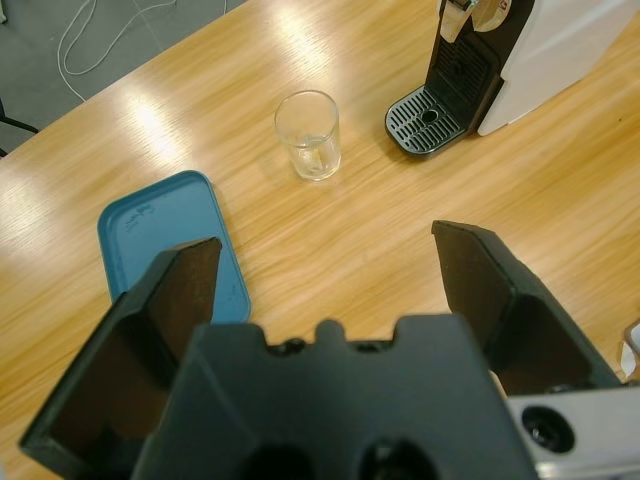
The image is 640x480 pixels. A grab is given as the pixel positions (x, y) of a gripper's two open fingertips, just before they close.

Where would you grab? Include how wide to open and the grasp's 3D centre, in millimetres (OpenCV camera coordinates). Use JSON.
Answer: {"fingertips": [[273, 143], [346, 120]], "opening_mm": 90, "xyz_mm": [-20, -151, 351]}

